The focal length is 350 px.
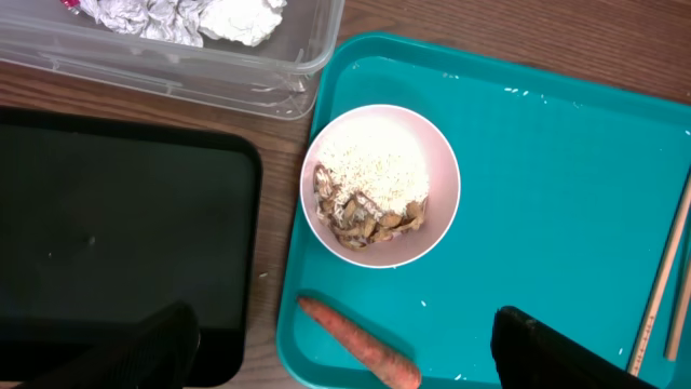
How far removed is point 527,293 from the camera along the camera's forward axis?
0.326 meters

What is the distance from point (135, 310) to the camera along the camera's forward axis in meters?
0.281

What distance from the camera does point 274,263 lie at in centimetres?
29.8

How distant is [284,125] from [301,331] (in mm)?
176

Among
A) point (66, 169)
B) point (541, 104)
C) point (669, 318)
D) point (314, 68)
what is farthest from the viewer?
point (669, 318)

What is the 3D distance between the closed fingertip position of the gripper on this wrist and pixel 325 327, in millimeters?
209

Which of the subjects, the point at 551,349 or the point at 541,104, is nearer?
the point at 551,349

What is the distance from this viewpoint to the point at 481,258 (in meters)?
0.319

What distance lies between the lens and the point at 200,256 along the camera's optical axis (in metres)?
0.286

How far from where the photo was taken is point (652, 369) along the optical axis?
0.347 meters

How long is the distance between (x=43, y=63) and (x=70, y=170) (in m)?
0.083

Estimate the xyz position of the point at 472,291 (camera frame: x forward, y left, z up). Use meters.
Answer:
(0.319, -0.114, -0.087)

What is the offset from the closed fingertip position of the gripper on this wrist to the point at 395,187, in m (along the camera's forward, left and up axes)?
(0.190, -0.040, 0.040)

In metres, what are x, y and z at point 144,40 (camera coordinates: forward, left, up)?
(0.183, 0.107, 0.082)

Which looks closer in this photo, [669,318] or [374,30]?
[374,30]

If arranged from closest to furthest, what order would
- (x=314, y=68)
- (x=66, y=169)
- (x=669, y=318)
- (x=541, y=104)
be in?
(x=314, y=68) < (x=66, y=169) < (x=541, y=104) < (x=669, y=318)

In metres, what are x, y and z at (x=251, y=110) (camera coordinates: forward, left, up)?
(0.288, 0.079, 0.070)

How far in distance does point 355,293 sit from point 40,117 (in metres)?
0.285

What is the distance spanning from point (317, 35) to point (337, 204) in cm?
14.2

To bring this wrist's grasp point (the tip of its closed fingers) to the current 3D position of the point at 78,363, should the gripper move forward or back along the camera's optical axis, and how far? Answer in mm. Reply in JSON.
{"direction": "back", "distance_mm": 35}

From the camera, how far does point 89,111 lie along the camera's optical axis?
0.900 ft

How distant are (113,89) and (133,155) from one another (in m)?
0.054

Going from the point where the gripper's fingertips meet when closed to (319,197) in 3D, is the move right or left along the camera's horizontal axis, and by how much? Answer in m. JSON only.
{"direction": "left", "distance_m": 0.021}

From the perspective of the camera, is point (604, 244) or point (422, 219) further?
point (604, 244)

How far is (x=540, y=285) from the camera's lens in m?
0.328

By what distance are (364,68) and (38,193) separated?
277 millimetres

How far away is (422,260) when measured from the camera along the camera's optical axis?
0.312 metres
